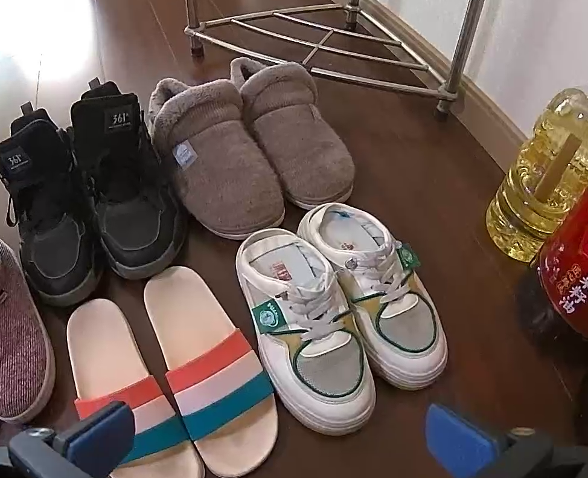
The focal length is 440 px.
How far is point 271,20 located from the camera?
2.959 feet

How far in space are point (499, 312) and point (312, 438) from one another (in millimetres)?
283

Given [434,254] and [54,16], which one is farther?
[54,16]

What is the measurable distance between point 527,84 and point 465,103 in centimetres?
13.8

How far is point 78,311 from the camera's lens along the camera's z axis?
1.563 feet

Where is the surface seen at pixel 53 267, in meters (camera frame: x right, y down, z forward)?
(-0.272, 0.026, 0.464)

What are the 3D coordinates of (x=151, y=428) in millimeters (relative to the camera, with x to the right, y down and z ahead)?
(-134, 174, 382)

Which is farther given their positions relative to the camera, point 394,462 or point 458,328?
point 458,328

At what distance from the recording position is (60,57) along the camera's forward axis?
857mm

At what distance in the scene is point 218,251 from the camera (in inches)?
21.85

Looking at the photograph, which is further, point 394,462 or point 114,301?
point 114,301

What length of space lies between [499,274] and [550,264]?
0.115m

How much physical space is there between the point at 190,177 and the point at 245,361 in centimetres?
24.6

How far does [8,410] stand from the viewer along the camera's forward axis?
38.1cm

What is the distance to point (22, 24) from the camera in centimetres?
99.9

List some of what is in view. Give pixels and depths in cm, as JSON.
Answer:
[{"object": "metal corner rack", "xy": [323, 33], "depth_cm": 87.7}]

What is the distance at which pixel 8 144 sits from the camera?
446mm

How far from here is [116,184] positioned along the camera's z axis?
0.503 meters
